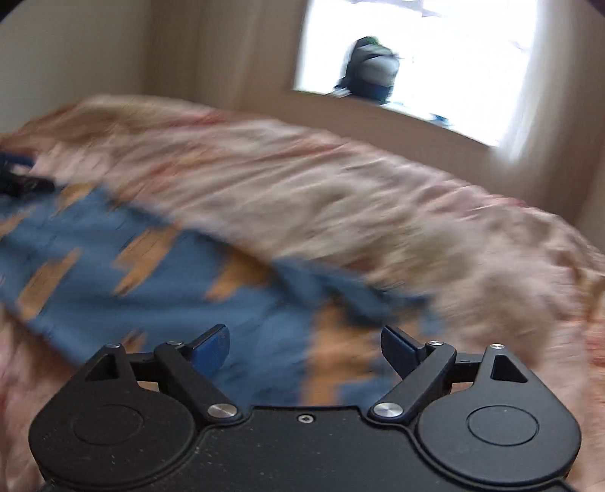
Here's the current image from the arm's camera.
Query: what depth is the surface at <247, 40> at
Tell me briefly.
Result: Roughly 4.4ft.
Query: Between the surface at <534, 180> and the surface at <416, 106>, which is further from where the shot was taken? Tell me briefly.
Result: That would be the surface at <416, 106>.
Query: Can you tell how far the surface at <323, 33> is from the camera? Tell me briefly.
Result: Looks like 4.6ft.
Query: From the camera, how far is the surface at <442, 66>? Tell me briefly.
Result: Its depth is about 5.2ft.
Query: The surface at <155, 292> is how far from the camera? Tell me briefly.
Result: It's roughly 0.6ft from the lens.
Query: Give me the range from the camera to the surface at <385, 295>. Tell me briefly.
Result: Roughly 0.7ft from the viewpoint.
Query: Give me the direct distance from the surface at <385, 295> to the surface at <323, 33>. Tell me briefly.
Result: Looks like 6.4ft.
